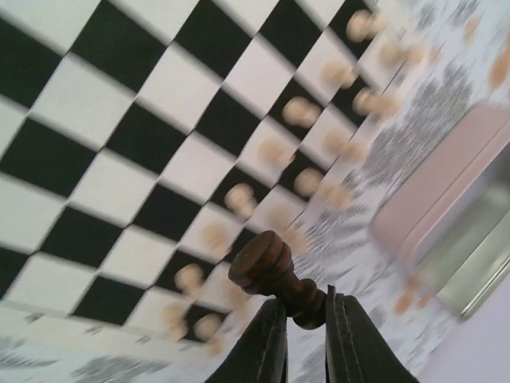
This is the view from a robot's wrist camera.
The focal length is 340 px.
Is the breadth of the pawn at (x=240, y=203) smaller than 10mm? Return a boolean.
false
From the camera, how far is the pawn at (x=240, y=203)?
254mm
